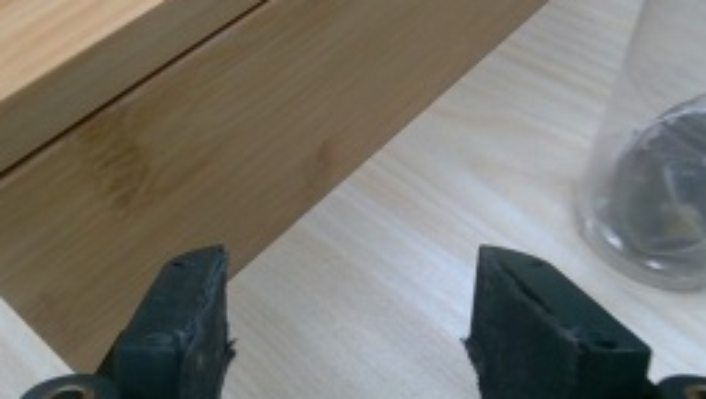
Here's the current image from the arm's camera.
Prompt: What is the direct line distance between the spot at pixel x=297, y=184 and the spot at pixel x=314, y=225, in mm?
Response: 17 millimetres

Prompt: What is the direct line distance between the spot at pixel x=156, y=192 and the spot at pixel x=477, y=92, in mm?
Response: 129 millimetres

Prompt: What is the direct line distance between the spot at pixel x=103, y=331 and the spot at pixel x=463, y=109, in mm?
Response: 137 millimetres

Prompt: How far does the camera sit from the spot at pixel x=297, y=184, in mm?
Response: 167 millimetres

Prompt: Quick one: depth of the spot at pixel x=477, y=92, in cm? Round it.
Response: 21 centimetres

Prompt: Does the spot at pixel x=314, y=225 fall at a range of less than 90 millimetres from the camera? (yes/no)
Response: no

